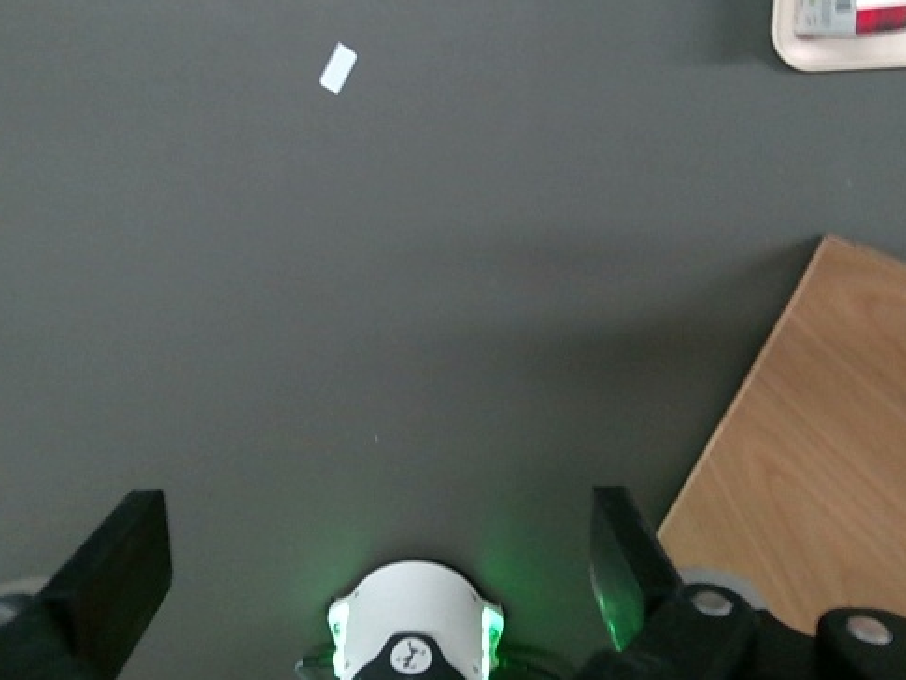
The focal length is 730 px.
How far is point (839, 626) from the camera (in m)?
0.096
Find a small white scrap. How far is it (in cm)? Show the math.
Location: (337, 71)
Endpoints: (328, 88), (349, 46)
Span in pixels = √((349 − 328)² + (88 − 46)²) = 47 px
True span ≈ 3.9 cm
Distance from the camera = focal length × true span / span in pixels = 730 × 3.9 / 47 = 60.6 cm
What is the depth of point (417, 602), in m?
0.717
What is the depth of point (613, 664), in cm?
8.4
